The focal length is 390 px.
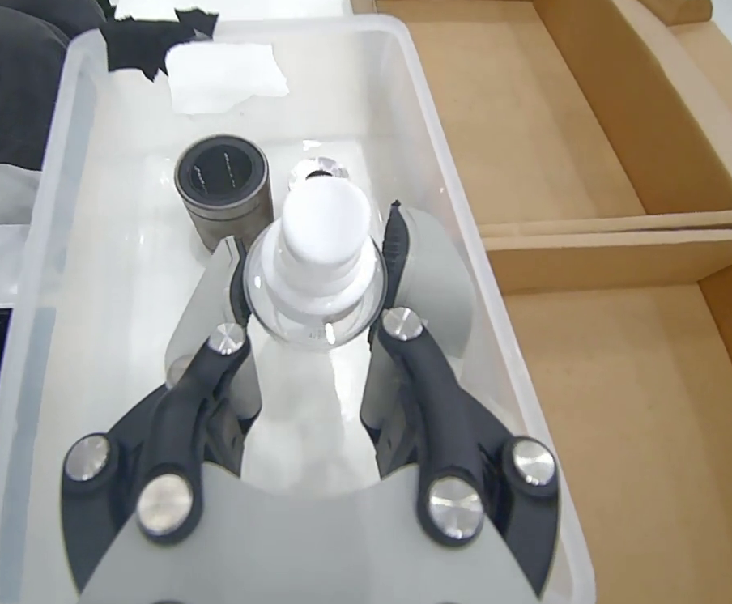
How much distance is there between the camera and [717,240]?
0.757ft

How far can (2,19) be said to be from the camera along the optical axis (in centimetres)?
33.6

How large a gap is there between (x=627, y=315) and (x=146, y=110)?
365 millimetres

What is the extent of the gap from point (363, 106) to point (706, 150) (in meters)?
0.245

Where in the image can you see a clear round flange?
(318, 232)

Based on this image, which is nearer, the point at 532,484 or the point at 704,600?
the point at 532,484

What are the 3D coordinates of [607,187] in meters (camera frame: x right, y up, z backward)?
(0.199, 0.093, -0.318)

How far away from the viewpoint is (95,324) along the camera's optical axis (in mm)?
230

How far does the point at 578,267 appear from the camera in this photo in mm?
245

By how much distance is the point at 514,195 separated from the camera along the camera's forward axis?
30.4 centimetres

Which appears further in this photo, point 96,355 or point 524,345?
point 524,345

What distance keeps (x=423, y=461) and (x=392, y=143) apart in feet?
0.728

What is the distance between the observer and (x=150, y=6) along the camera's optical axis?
1.053 feet

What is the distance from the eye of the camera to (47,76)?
386mm

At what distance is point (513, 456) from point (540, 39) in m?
0.446

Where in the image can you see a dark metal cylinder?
(225, 193)

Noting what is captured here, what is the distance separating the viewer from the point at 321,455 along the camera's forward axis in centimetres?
23.3

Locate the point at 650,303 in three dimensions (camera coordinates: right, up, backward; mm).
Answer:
(203, -1, -289)
